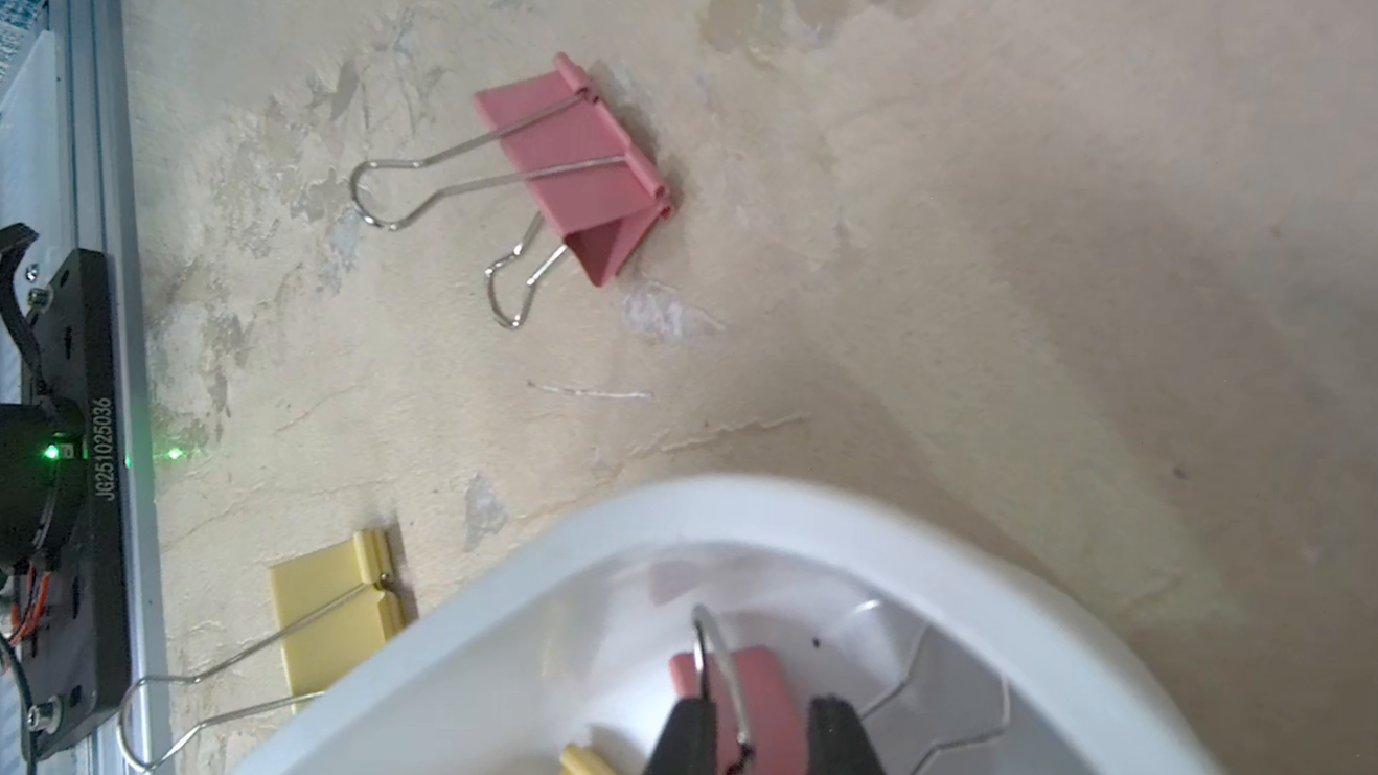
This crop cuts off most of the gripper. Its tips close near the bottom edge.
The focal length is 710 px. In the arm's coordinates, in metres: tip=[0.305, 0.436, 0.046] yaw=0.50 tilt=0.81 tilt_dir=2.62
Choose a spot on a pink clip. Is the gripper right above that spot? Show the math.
Pink clip: at (584, 169)
Spot straight below the gripper: (857, 689)
Error right in the picture ≈ -0.057 m
Error up in the picture ≈ 0.097 m
Picture right, in the arm's axes = (cos(yaw), sin(yaw)) = (cos(0.50), sin(0.50)) = (0.878, 0.479)
Picture up, in the arm's axes = (-sin(yaw), cos(yaw)) = (-0.479, 0.878)
Move = error right × picture right + error up × picture up = -0.057 × (0.878, 0.479) + 0.097 × (-0.479, 0.878) = (-0.097, 0.058) m
New position = tip + move = (0.305, 0.436) + (-0.097, 0.058) = (0.208, 0.494) m
Length of the move = √((-0.097)² + 0.058²) = 0.113 m
Lined up (within 0.02 m)? 0.113 ≥ 0.02, so no
